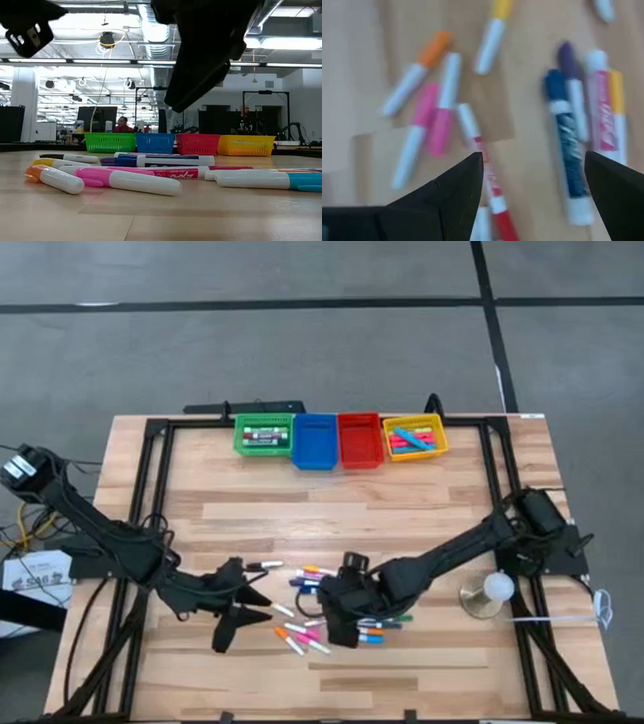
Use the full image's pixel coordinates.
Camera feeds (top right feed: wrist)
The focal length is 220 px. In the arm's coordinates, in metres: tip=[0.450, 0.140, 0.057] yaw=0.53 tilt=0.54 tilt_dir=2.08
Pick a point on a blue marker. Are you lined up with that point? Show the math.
Blue marker: at (567, 144)
Where the gripper would land: (525, 160)
Offset right in the picture ≈ 0.031 m
Offset up in the picture ≈ 0.011 m
Picture right, in the arm's axes = (cos(yaw), sin(yaw)) = (cos(0.53), sin(0.53)) = (0.863, 0.506)
Picture up, in the arm's axes = (-sin(yaw), cos(yaw)) = (-0.506, 0.863)
Move = offset right × picture right + offset up × picture up = 0.031 × (0.863, 0.506) + 0.011 × (-0.506, 0.863) = (0.021, 0.025) m
Goal = tip + move = (0.450, 0.140) + (0.021, 0.025) = (0.471, 0.165) m
Distance to move = √(0.021² + 0.025²) = 0.033 m
Lined up (within 0.02 m)? 0.033 ≥ 0.02, so no
